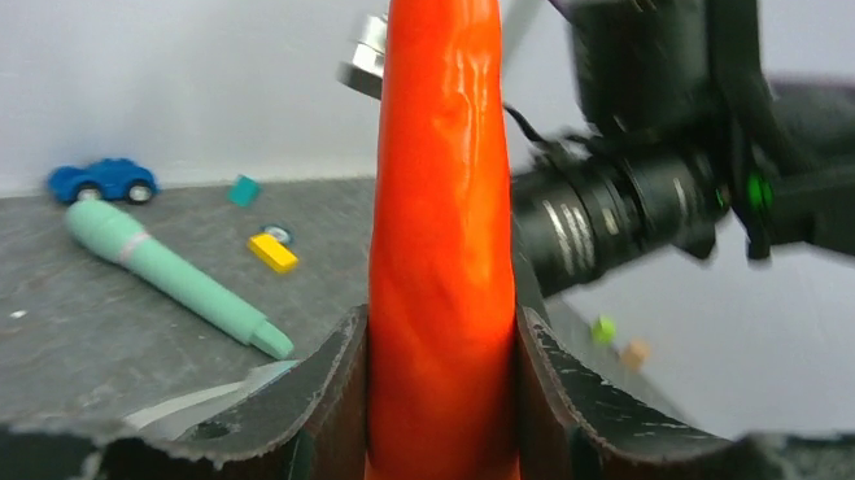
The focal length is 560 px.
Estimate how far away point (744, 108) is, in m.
0.222
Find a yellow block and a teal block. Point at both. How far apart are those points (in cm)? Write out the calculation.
Yellow block: at (264, 244), depth: about 61.7 cm
Teal block: at (244, 192), depth: about 67.4 cm
Difference across the image: about 7.6 cm
Depth difference = 67.4 - 61.7 = 5.7 cm
Straight-line distance = sqrt(difference across the image^2 + depth difference^2) = sqrt(7.6^2 + 5.7^2) = 9.5 cm
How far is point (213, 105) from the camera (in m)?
0.644
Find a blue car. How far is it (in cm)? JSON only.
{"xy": [114, 179], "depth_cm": 57.3}
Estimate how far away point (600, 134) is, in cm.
23.9
